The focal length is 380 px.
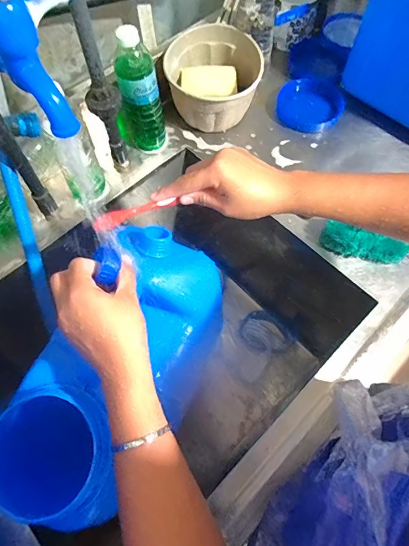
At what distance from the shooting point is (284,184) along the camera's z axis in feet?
1.28

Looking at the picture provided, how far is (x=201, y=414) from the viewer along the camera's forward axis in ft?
2.73

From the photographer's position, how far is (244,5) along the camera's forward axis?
61.7 centimetres

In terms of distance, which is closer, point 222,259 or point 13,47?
point 13,47

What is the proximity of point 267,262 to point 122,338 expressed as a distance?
1.775ft

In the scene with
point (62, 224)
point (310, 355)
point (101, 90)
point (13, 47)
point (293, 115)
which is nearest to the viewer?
point (13, 47)

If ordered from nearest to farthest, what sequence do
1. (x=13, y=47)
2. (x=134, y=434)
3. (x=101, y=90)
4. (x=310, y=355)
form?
(x=13, y=47) < (x=134, y=434) < (x=101, y=90) < (x=310, y=355)

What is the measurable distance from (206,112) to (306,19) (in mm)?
325

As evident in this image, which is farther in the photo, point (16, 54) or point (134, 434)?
point (134, 434)

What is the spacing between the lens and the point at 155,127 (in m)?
0.65

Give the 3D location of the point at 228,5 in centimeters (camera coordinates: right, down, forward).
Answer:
(4.6, -51.9, 71.3)

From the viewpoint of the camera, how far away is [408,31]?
56.0 cm

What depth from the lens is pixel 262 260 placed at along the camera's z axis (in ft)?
2.73

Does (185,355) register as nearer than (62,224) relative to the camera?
No

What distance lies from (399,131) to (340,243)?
28.7 centimetres

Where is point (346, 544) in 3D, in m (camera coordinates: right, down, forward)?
(0.084, 0.160, 0.230)

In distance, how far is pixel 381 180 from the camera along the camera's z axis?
1.219ft

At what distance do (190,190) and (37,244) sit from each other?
0.31m

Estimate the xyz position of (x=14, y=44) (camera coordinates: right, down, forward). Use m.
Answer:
(-0.123, -0.148, 0.239)

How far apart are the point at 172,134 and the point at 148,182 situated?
0.356ft

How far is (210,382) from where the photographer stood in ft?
2.79

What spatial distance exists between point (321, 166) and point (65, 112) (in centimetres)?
52.5

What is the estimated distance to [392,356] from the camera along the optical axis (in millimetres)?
1485
